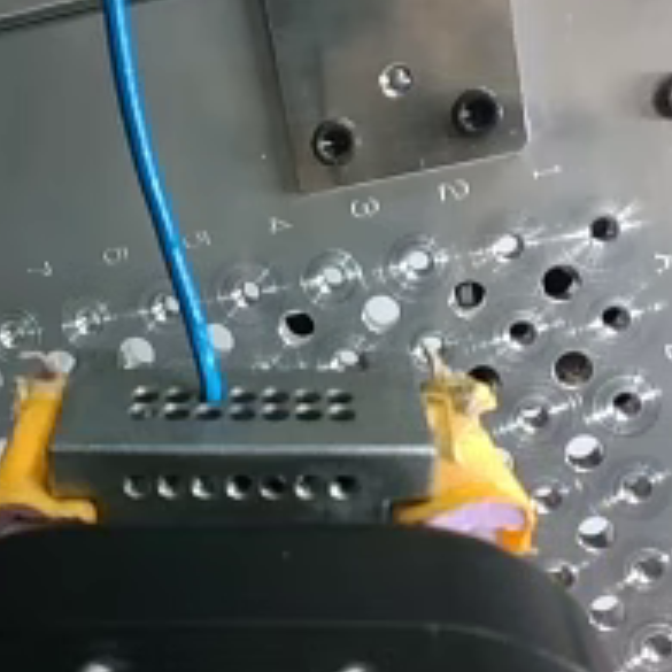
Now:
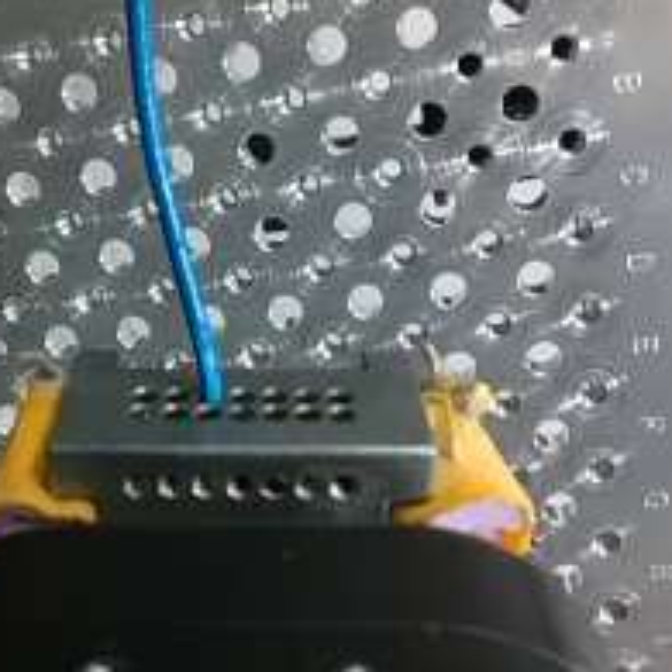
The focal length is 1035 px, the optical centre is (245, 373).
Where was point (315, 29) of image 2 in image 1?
[369, 300]
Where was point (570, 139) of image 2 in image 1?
[624, 402]
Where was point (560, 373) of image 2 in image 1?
[619, 628]
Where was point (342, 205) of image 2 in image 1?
hidden
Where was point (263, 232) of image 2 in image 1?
hidden
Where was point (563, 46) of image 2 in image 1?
[613, 315]
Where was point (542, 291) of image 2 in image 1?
[599, 547]
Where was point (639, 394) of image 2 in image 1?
out of view
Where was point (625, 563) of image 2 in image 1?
out of view
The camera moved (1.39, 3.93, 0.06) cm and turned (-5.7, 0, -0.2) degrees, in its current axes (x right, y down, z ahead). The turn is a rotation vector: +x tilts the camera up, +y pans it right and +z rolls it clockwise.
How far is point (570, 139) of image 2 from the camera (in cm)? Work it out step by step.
Match in image 1: (624, 402)
Lens distortion: small
Corrected for the turn = (624, 402) rotated by (5.7, 0, 0.2) degrees = (625, 300)
Shift in y = 300 − 139 = 161 px
Pixels from centre = 300 − 373 = -73 px
Depth = (focal length × move down − pixels from centre × move ahead) / shift = (1035 × 3.93 − (-73) × 0.06) / 161 = (4067.55 − (-4.38)) / 161 = 4071.93 / 161 = 25.3 cm
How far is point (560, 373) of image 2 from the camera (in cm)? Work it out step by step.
Match in image 1: (619, 628)
Lens distortion: small
Corrected for the turn = (619, 628) rotated by (5.7, 0, 0.2) degrees = (611, 522)
Shift in y = 522 − 373 = 149 px
Pixels from centre = 522 − 373 = 149 px
Depth = (focal length × move down − pixels from centre × move ahead) / shift = (1035 × 3.93 − 149 × 0.06) / 149 = (4067.55 − 8.94) / 149 = 4058.61 / 149 = 27.2 cm
